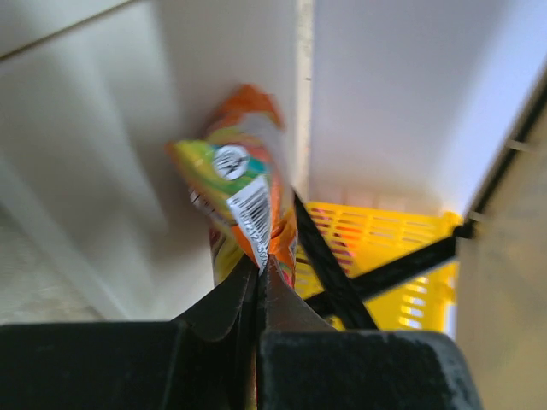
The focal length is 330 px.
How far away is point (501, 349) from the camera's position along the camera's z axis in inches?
8.33

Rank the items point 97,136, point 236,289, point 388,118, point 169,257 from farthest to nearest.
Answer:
point 388,118 → point 169,257 → point 97,136 → point 236,289

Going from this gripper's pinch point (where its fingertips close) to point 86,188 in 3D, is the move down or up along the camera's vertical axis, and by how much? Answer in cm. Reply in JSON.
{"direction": "up", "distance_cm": 3.2}

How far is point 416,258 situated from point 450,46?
23.7cm

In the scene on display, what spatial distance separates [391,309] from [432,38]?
32.0cm

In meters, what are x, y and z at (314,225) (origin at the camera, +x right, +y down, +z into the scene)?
(0.037, 0.018, 0.345)

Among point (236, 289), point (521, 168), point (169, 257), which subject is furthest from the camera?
point (521, 168)

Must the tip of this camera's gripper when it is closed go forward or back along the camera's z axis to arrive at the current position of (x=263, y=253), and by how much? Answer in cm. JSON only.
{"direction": "back", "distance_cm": 2.4}

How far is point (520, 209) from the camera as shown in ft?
0.788

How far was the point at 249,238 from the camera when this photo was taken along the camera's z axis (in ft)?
0.392

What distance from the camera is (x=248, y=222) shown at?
120mm

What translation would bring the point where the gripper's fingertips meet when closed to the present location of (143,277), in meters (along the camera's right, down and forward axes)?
(-0.060, 0.011, 0.019)

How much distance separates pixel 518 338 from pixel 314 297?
0.510 feet

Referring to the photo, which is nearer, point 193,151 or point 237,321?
point 237,321

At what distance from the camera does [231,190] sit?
0.389 ft

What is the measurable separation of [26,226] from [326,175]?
1.534 ft

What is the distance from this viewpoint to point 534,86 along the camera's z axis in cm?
23.8

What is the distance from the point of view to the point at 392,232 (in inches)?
19.65

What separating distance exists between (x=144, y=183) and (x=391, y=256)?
1.300ft

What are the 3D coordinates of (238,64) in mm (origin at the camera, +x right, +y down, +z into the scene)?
(-24, -87, 202)

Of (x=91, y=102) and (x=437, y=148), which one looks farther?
(x=437, y=148)

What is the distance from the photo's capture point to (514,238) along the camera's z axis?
23.9cm

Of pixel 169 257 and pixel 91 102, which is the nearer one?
pixel 91 102

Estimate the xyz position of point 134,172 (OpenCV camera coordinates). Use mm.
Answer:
(-62, -15, 143)

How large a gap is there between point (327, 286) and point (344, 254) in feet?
0.620

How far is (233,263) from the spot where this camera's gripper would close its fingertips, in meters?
0.016

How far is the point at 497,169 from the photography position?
0.278 meters
